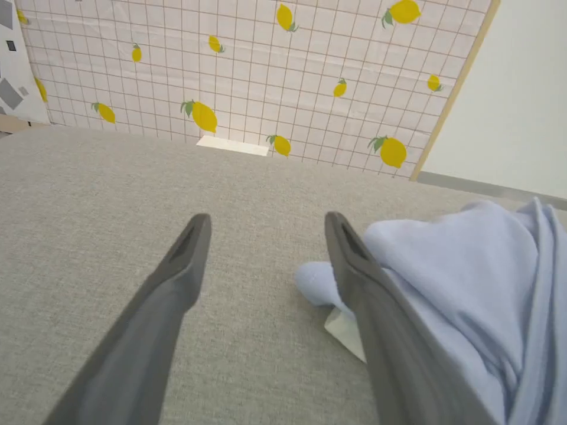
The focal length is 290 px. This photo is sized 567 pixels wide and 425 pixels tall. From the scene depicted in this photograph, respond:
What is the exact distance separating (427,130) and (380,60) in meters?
0.247

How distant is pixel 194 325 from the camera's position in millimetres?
185

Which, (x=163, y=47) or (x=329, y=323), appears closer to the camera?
(x=329, y=323)

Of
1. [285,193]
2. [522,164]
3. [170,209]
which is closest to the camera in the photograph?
[170,209]

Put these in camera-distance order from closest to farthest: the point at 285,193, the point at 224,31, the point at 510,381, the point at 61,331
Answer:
the point at 510,381
the point at 61,331
the point at 285,193
the point at 224,31

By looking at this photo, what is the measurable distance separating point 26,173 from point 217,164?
211 millimetres

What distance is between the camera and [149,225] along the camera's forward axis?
0.808 feet

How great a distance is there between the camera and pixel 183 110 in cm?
87.1

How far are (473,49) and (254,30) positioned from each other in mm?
553

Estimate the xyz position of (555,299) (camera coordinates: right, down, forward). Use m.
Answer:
(0.147, 0.047, 0.164)

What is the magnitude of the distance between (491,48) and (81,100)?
1.303m

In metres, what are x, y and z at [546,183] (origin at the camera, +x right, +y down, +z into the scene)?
(0.989, -0.109, 1.140)

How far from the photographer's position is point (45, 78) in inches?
32.80

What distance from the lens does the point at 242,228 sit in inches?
10.38

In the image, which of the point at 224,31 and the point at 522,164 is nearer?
the point at 224,31

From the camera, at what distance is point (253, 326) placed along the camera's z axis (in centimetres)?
19.3

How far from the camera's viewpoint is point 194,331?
7.20 inches

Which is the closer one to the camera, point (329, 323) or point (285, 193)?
point (329, 323)

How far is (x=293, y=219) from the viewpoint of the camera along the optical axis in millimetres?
287

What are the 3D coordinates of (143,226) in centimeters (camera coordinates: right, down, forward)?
(-12.3, 1.3, 24.4)

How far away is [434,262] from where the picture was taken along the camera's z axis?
0.611 ft

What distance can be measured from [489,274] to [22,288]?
0.975 ft

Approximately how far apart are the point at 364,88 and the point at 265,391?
2.649 feet
